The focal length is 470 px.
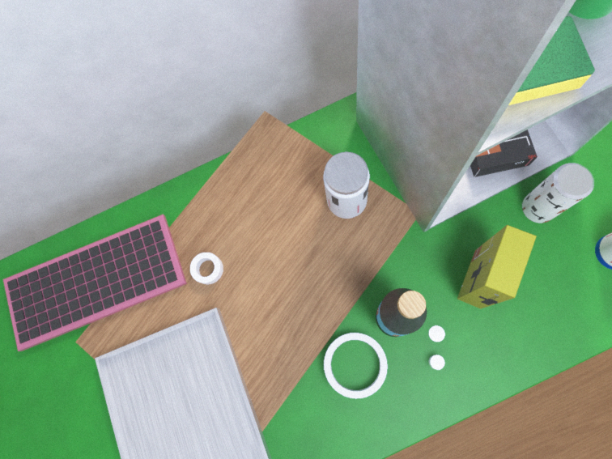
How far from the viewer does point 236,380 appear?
29.68 inches

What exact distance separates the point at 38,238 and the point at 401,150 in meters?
1.103

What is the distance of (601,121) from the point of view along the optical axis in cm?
68.6

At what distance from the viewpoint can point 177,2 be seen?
80.3cm

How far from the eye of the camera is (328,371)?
72.6cm

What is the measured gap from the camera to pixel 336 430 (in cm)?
72.7

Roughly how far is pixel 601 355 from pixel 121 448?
1.510m

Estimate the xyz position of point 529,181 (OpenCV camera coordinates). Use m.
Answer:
(0.371, -0.080, 0.794)

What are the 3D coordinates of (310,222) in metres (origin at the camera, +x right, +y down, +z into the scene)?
(0.007, -0.012, 0.810)

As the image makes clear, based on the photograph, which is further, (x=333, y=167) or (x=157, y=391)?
(x=157, y=391)

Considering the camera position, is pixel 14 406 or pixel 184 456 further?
pixel 14 406

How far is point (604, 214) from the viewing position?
77.0cm

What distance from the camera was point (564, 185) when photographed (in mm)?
652

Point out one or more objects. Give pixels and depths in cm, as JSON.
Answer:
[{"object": "cap", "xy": [436, 362], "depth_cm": 72.2}, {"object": "keyboard", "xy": [93, 282], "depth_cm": 80.1}, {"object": "can", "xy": [558, 193], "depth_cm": 65.8}]

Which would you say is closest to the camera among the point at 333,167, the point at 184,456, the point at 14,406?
the point at 333,167

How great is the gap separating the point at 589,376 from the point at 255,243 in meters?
1.337

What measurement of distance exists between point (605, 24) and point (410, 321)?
390 millimetres

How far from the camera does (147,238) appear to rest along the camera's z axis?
812 millimetres
